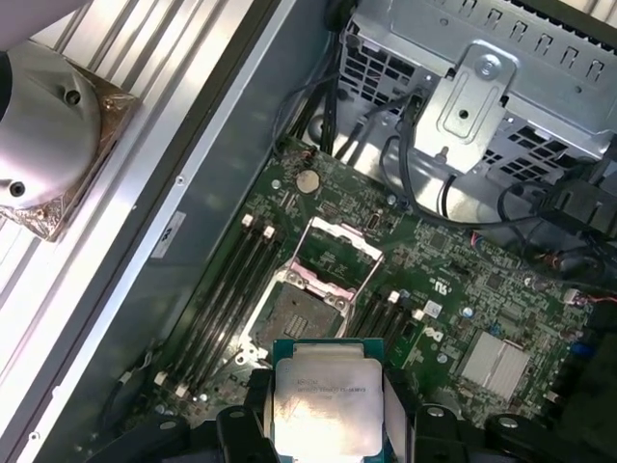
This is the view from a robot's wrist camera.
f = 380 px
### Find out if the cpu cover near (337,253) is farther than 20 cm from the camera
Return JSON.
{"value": true}

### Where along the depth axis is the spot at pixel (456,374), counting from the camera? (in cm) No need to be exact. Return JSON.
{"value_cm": 32}

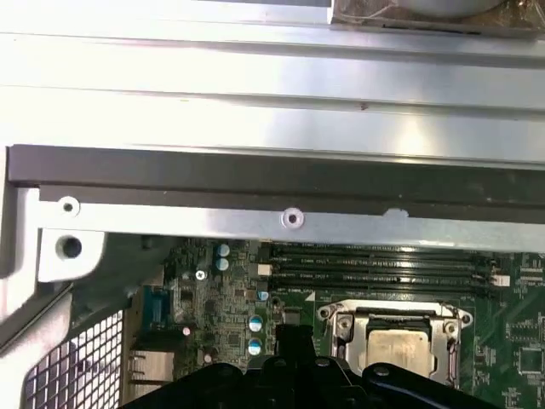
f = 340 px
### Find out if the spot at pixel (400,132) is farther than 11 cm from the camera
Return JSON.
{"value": true}

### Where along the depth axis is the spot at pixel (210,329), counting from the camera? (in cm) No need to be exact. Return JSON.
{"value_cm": 22}

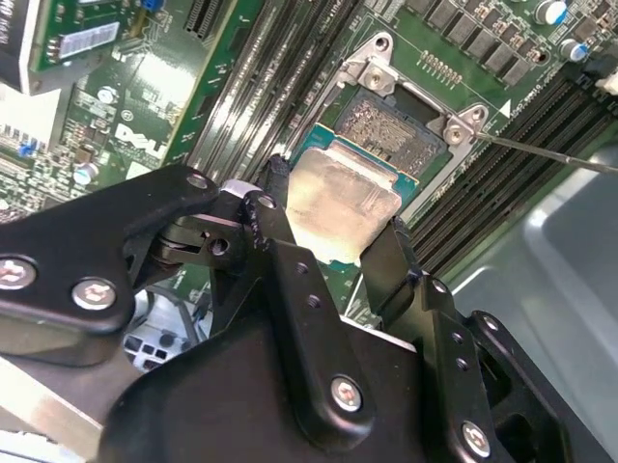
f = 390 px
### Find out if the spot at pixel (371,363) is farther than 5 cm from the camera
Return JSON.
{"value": true}

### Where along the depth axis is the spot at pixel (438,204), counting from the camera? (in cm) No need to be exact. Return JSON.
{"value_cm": 20}

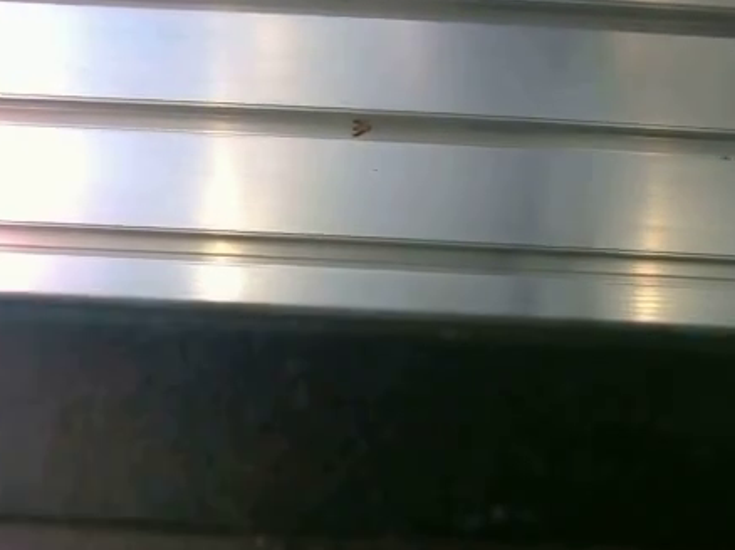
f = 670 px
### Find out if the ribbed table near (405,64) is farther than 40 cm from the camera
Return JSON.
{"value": false}

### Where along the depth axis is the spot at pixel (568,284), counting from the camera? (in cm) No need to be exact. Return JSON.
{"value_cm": 19}

